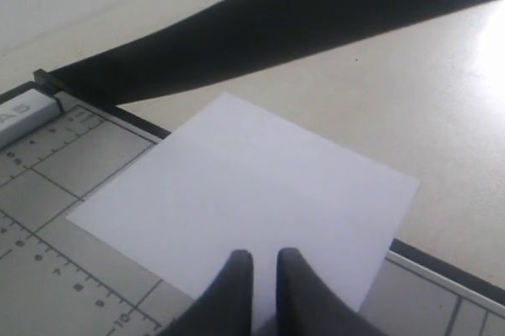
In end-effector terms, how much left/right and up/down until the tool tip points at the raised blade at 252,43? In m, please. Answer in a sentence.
Depth aside, aligning with the raised blade at 252,43 needs a move of 0.006 m to the left and 0.067 m up.
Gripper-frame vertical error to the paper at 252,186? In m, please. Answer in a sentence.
The gripper's vertical error to the paper at 252,186, expressed in its own frame, is 0.005 m up.
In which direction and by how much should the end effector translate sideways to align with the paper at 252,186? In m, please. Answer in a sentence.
The horizontal offset in the image from the tool tip to the paper at 252,186 is 0.008 m to the left.
